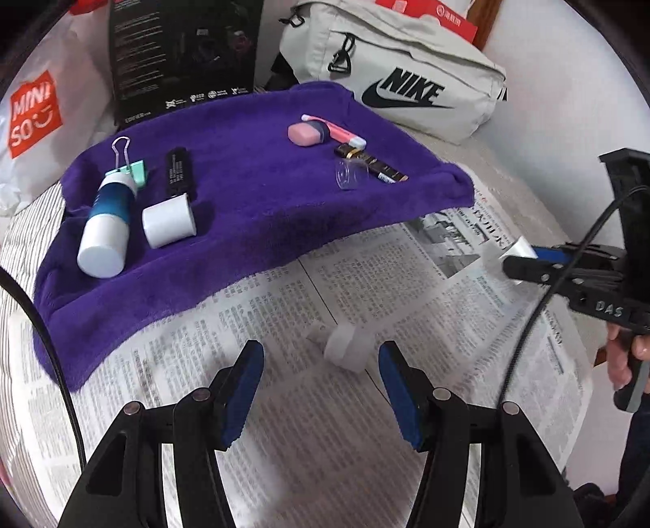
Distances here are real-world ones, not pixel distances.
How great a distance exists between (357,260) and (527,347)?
0.558 feet

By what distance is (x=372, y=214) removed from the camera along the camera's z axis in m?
0.17

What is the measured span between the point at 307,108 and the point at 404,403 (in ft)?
1.05

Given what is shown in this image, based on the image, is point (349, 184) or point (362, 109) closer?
point (349, 184)

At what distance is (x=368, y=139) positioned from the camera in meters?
0.25

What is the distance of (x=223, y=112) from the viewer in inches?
8.40

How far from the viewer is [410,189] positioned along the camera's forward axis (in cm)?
17.2

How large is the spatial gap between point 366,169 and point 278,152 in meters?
0.09

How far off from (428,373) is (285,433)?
90mm

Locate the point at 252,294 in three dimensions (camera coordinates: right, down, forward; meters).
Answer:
(-0.041, 0.008, 0.145)

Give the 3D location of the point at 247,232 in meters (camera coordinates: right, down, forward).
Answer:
(-0.038, -0.025, 0.123)

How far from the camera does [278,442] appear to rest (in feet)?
0.34

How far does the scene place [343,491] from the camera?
0.09m

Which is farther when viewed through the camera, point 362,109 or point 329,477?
point 362,109

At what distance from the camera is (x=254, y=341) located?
4.33 inches

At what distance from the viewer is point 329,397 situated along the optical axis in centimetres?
12.2

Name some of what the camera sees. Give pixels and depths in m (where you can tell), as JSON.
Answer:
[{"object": "white Nike bag", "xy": [410, 81], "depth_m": 0.247}, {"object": "Miniso bag", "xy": [37, 118]}, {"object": "small white bottle", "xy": [345, 345], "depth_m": 0.119}, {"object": "purple towel", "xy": [252, 195], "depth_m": 0.179}, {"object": "black box", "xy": [183, 57]}, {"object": "newspaper", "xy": [284, 309], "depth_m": 0.144}]

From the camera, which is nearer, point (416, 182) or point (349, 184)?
point (416, 182)
